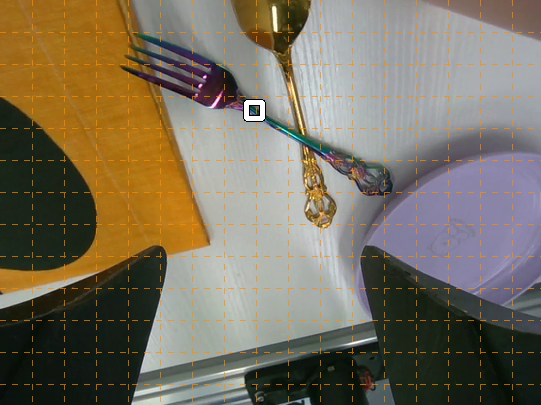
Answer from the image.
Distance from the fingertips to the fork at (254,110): 10 cm.
